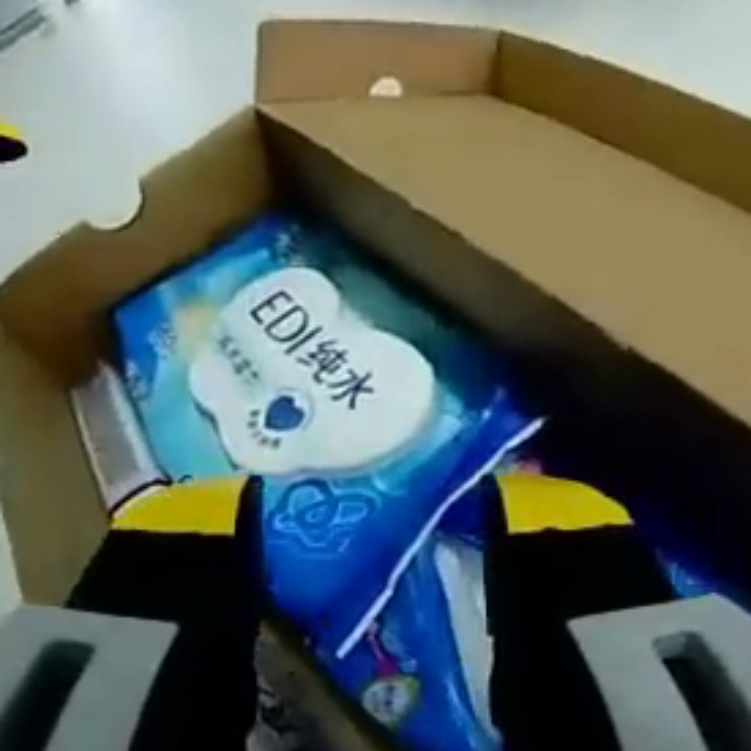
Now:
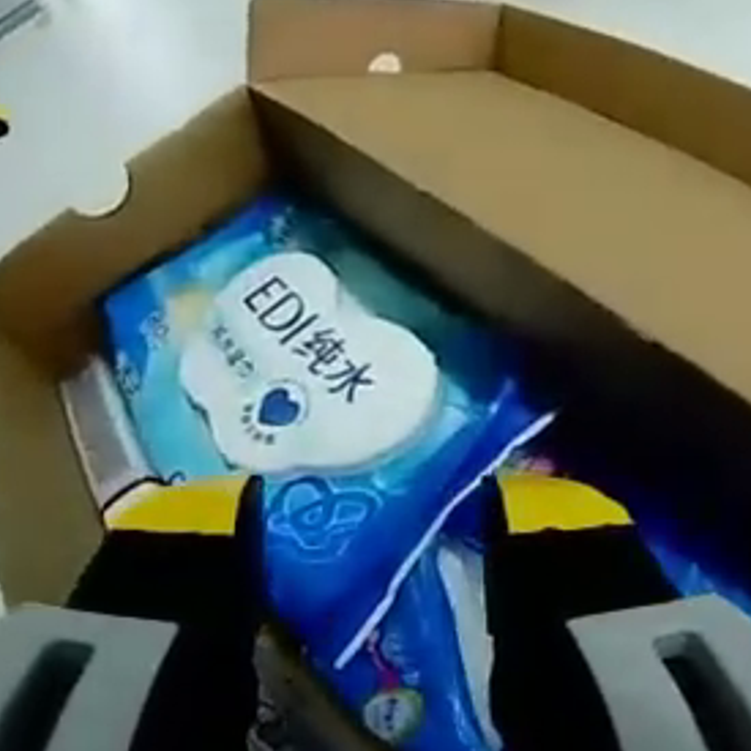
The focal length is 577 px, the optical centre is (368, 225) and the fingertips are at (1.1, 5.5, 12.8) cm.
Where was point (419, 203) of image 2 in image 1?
[414, 221]
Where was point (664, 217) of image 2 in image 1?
[651, 238]
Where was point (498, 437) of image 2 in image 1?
[491, 442]
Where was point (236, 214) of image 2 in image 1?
[241, 230]
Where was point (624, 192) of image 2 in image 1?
[612, 214]
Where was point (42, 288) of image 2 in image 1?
[56, 297]
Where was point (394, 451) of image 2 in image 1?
[393, 455]
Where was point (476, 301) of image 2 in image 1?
[468, 313]
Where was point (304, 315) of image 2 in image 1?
[308, 327]
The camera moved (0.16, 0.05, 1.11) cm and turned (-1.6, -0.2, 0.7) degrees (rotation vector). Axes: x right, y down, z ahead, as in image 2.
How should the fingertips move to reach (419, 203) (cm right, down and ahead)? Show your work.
In image 1: (414, 221)
Lens distortion: small
Corrected for the turn = (414, 221) rotated by (1.6, 0.2, -0.7) degrees = (416, 204)
Parallax in x = 416 - 419 = -3 px, too small to triangulate
Depth: about 15.9 cm
Right of the camera = (x - centre x) * depth / focal length = (419 - 368) * 15.9 / 577 = 1.4 cm
Down from the camera = (y - centre y) * depth / focal length = (203 - 225) * 15.9 / 577 = -0.6 cm
From the fingertips = (right, down, depth) - fingertips = (1.4, -0.6, 15.9) - (1.1, 5.5, 12.8) = (0.3, -6.1, 3.1) cm
Would closing now pinch that exact spot? no
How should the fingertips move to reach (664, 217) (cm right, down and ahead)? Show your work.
In image 1: (651, 238)
Lens distortion: too large to triangulate
Depth: about 15.9 cm
Right of the camera: about 9.0 cm
Down from the camera: about -0.2 cm
From the fingertips = (right, down, depth) - fingertips = (9.0, -0.2, 15.9) - (1.1, 5.5, 12.8) = (7.9, -5.7, 3.1) cm
Would closing now pinch that exact spot? no
